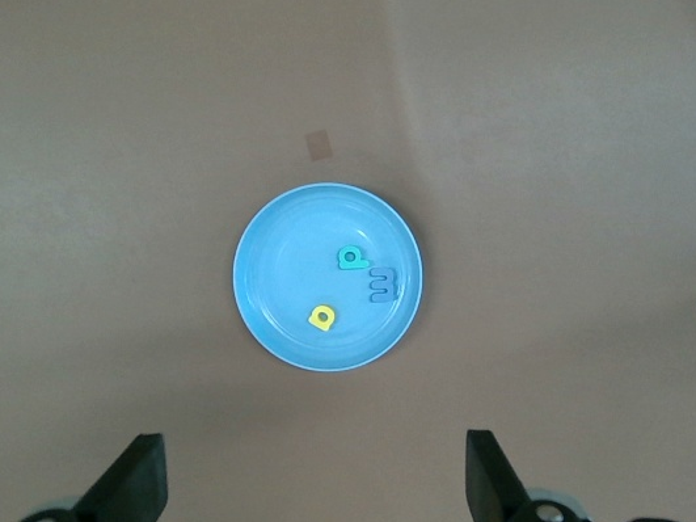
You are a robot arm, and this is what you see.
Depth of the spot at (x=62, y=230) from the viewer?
That's 55.9 centimetres.
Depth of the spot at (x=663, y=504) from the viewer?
That's 56.4 centimetres.
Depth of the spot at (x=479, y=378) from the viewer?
That's 55.9 centimetres.
